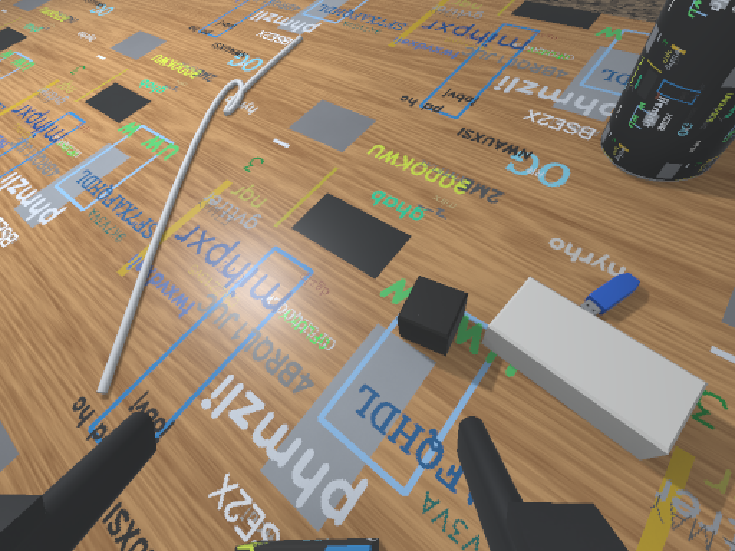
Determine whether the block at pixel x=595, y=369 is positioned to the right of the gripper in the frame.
Yes.
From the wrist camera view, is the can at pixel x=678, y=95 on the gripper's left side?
No.
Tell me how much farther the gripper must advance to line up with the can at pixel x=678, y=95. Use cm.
Roughly 10.2 centimeters.
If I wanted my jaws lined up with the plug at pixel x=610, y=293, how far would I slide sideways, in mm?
Right by 147 millimeters.
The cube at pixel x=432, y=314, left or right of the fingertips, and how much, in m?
Right by 0.051 meters.
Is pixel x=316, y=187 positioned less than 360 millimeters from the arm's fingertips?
Yes.
